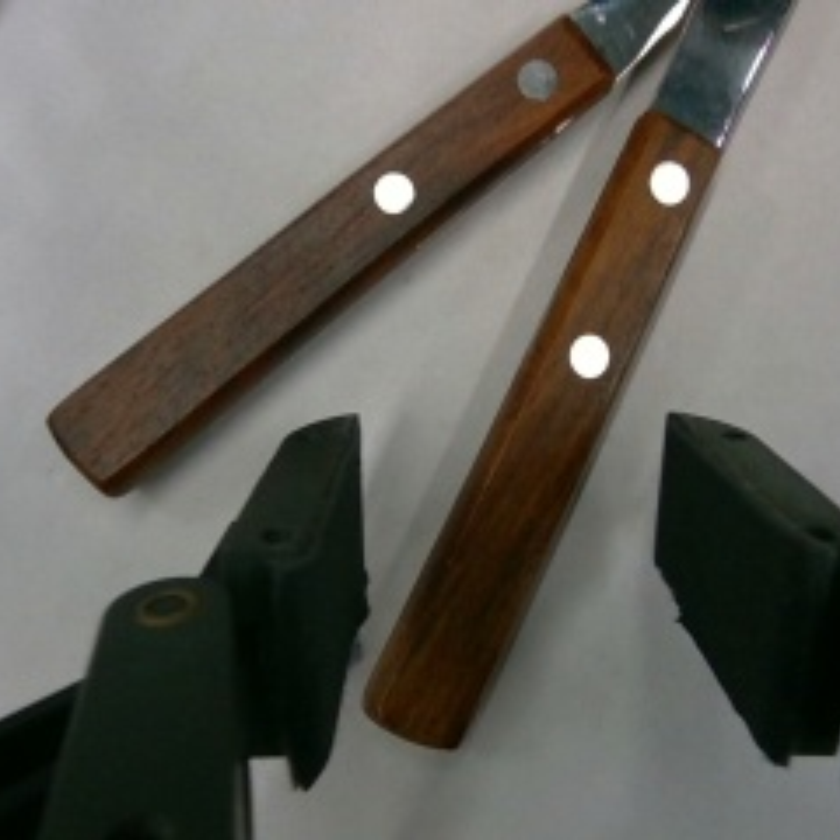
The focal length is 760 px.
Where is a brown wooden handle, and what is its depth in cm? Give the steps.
Position in the image: (453, 635)
Edges: (405, 737), (691, 137)
Span in pixels = √((691 − 405)² + (737 − 137)²) = 665 px
Real span ≈ 9.6 cm
Depth = focal length × real span / span in pixels = 760 × 9.6 / 665 = 11.0 cm
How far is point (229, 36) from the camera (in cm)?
12.0
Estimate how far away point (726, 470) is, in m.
0.081
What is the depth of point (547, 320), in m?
0.111
